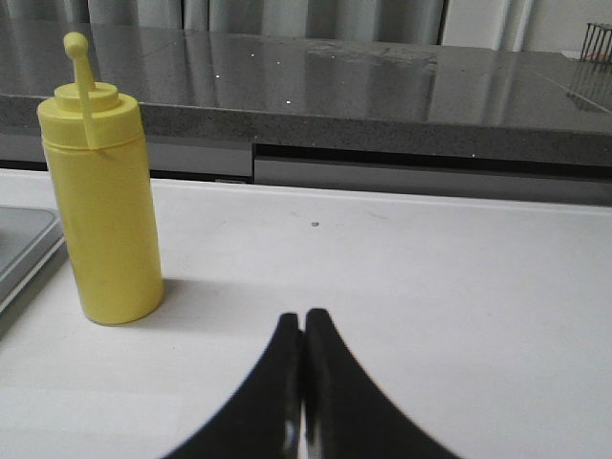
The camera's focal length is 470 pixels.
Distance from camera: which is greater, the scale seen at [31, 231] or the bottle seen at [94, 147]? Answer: The more distant is the scale.
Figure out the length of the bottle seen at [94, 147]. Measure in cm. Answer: Maybe 20.3 cm.
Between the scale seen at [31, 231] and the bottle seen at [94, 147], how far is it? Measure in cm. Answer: roughly 16.4 cm
